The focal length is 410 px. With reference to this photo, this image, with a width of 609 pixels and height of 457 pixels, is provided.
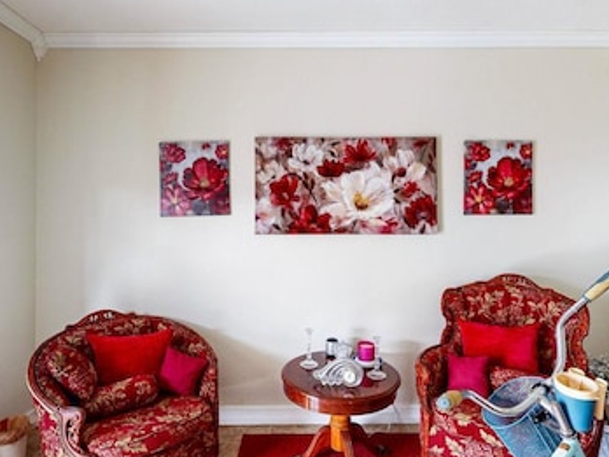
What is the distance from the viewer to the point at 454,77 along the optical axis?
3.14m

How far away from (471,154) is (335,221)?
1130 mm

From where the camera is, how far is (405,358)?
306cm

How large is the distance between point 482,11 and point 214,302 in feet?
8.92

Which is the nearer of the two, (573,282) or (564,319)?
(564,319)

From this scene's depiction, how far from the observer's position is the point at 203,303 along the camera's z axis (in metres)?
3.04

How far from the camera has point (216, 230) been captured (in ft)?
10.0

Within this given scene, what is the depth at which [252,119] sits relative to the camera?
309 cm

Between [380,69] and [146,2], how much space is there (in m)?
1.65

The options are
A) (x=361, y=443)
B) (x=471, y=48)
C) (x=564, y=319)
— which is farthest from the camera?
(x=471, y=48)

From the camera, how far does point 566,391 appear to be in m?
1.01

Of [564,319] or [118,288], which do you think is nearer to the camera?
[564,319]

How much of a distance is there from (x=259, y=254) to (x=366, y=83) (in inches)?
59.4

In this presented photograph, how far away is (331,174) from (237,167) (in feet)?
2.32

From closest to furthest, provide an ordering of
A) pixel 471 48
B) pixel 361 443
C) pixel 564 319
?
1. pixel 564 319
2. pixel 361 443
3. pixel 471 48

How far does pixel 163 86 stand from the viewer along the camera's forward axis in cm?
308

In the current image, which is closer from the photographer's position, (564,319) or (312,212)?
(564,319)

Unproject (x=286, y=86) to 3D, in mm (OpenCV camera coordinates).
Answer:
(-145, -1045, 3103)

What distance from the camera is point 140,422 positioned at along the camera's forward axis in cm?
208

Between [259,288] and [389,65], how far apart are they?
192 centimetres

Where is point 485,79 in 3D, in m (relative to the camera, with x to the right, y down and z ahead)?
(1.34, -1.10, 3.15)

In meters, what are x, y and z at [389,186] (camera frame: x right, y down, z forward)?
(0.62, -0.30, 3.06)

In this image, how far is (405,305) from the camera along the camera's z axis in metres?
3.08
